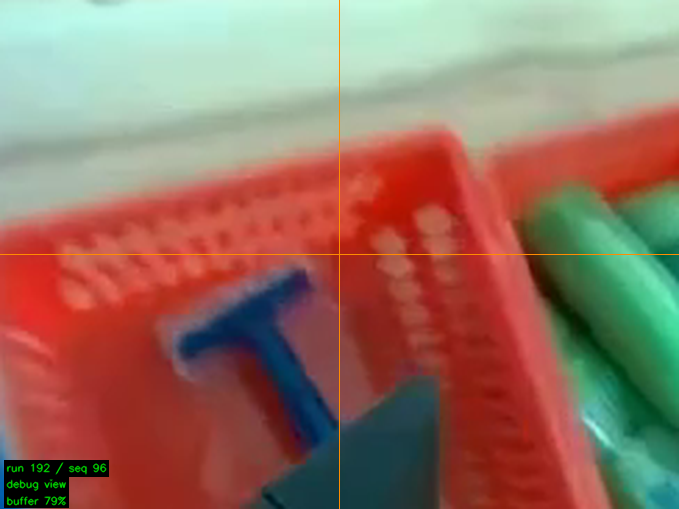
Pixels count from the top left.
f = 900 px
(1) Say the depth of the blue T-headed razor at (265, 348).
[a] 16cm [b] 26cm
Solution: [b] 26cm
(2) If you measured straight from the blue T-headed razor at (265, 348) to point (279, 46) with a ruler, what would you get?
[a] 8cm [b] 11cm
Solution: [b] 11cm
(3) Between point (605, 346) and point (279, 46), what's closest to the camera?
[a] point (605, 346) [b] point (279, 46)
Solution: [a] point (605, 346)
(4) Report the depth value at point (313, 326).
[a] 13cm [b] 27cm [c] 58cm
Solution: [b] 27cm
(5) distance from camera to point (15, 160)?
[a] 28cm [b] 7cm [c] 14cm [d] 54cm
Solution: [a] 28cm
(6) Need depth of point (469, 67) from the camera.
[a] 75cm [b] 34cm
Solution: [b] 34cm
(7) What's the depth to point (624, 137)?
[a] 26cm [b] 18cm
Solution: [a] 26cm
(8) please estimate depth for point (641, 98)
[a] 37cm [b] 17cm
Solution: [a] 37cm
